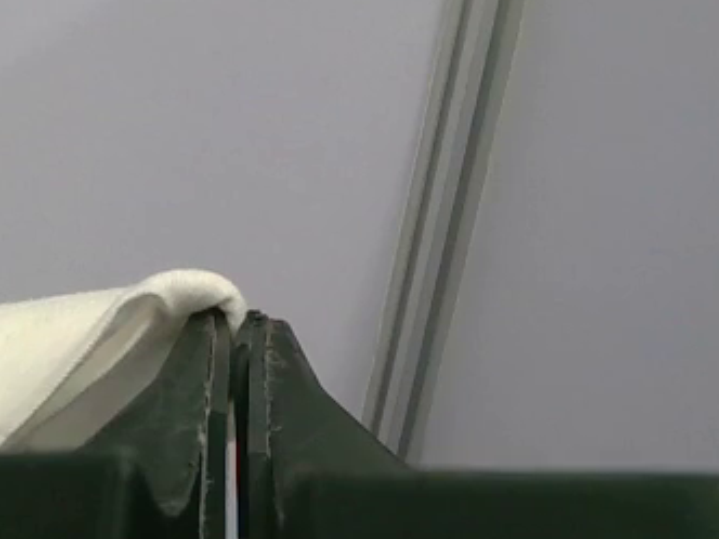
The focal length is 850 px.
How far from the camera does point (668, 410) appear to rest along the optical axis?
1.358ft

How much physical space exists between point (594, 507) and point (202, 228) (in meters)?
0.425

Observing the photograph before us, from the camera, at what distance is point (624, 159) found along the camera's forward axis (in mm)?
428

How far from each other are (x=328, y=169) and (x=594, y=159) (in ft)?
0.461

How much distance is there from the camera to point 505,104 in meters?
0.487

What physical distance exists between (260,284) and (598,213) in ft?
0.602

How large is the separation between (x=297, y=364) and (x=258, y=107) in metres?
0.343

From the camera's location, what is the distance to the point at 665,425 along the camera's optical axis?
16.35 inches

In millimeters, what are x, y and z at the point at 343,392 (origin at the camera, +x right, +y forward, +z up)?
(-11, 539, -77)

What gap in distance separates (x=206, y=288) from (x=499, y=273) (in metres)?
0.369

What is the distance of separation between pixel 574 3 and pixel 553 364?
190 millimetres

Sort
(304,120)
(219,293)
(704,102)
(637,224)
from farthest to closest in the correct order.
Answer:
1. (304,120)
2. (637,224)
3. (704,102)
4. (219,293)

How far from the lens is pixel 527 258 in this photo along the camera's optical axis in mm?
478

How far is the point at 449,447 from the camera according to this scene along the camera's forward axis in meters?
0.531

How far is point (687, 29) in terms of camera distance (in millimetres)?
400

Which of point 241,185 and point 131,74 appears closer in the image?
point 131,74

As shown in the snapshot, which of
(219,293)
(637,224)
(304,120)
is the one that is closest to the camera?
(219,293)

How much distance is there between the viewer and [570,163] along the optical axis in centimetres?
45.4

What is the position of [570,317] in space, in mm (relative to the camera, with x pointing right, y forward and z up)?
(108, 457, -24)

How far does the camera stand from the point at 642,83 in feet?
1.377

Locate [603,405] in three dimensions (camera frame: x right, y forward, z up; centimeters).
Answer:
(12.1, 44.3, -6.8)

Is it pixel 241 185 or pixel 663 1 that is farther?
pixel 241 185

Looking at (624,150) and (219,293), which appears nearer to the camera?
(219,293)
